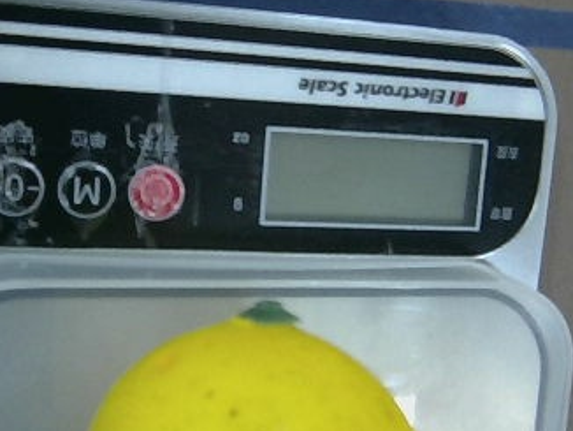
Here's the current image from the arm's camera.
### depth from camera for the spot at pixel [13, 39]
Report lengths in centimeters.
Roughly 15.8 centimeters.

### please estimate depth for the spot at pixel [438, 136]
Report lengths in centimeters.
Roughly 19.2 centimeters.

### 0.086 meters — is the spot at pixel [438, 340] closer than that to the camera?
No.

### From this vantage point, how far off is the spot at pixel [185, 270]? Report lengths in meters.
Roughly 0.169 meters.

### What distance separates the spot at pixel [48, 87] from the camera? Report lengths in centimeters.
Roughly 16.1 centimeters.

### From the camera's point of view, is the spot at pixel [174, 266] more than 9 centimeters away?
Yes.

